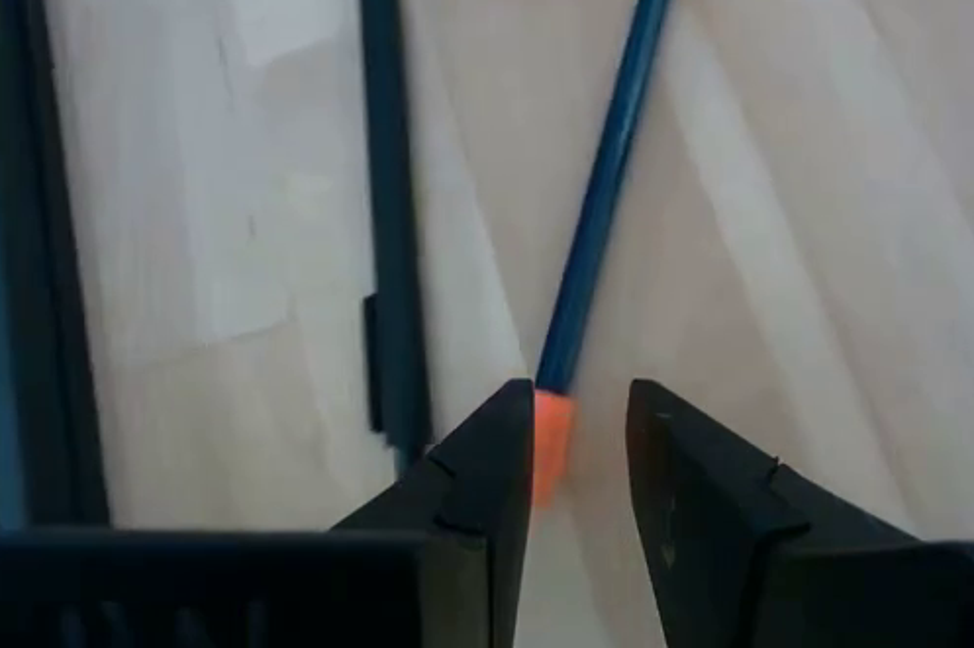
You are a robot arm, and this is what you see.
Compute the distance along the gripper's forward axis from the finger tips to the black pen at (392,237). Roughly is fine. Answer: 4 cm
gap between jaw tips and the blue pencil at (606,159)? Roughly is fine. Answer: 6 cm
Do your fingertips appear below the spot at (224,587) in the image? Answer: no
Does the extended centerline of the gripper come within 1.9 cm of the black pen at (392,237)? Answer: no
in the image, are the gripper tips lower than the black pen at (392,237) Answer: yes
